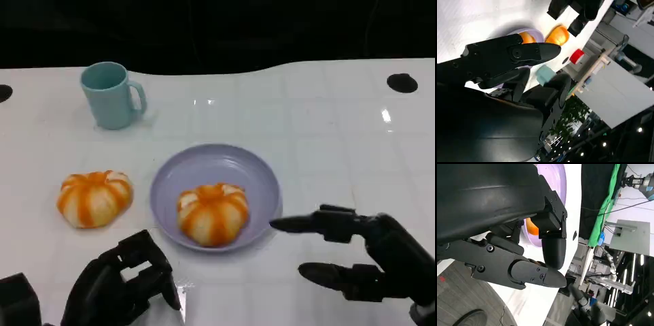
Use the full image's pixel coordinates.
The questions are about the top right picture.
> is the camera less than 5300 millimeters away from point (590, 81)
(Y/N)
Y.
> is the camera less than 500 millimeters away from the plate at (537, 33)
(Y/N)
Y.
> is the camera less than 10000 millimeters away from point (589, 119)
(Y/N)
Y.
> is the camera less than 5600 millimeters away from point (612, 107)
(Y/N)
Y.
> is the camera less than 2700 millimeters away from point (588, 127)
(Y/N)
N.
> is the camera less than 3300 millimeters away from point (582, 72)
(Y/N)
Y.
